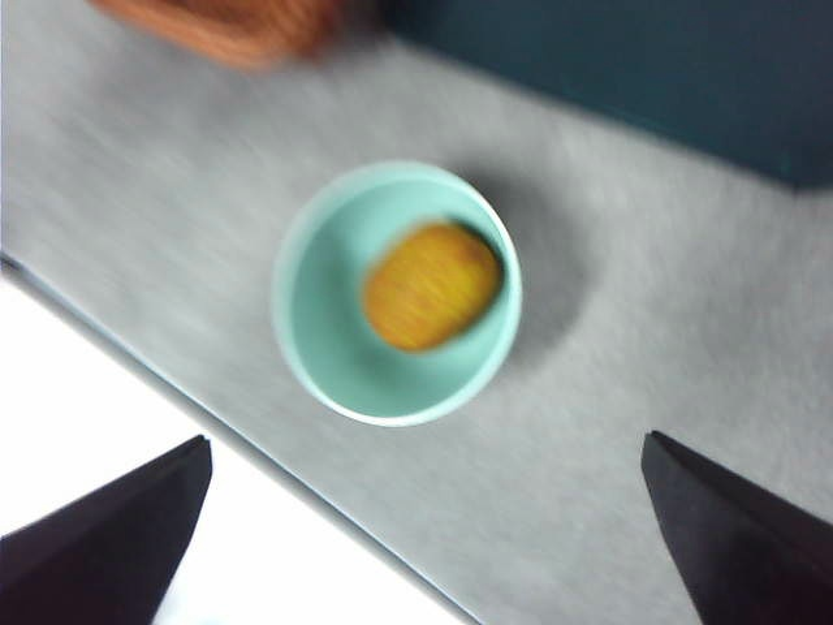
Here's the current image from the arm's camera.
Determine the displacement, expressed in the gripper frame, that brings the fingertips to the dark flat rectangular plate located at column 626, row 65. Tell me briefly.
Should be 9.8 cm right, 8.0 cm up and 21.1 cm forward.

Tell me how far the end effector's fingertips are from the orange-brown fruit. Tell me briefly.
15.5 cm, roughly.

What is the forward (approach-axis) distance from the jaw tips to the mint-teal bowl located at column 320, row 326? Tell me briefly.
About 17.7 cm, forward only.

How far should you strafe to line up with the mint-teal bowl? Tell me briefly.
Roughly 5.6 cm left.

